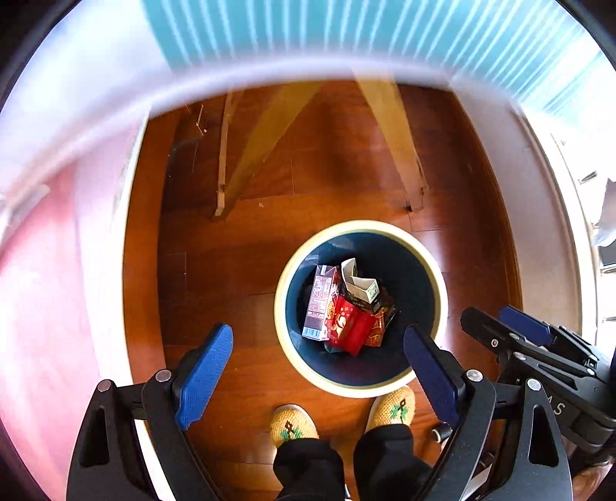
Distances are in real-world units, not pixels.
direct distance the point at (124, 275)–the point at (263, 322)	334 millimeters
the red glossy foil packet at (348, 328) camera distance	454 millimeters
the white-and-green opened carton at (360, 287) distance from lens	422 millimeters
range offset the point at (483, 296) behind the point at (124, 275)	305 millimeters
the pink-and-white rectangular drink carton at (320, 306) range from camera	436 millimeters
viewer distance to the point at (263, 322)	535 millimeters
